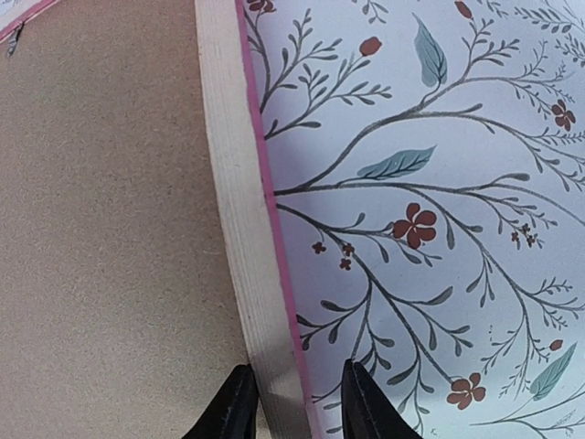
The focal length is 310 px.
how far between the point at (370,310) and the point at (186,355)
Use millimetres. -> 68 millimetres
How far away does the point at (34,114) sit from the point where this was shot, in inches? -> 4.0 inches
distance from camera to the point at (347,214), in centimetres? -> 10.5 centimetres
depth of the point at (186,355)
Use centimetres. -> 10.0 centimetres
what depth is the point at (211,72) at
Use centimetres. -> 9.2 centimetres
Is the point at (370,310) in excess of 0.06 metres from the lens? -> Yes
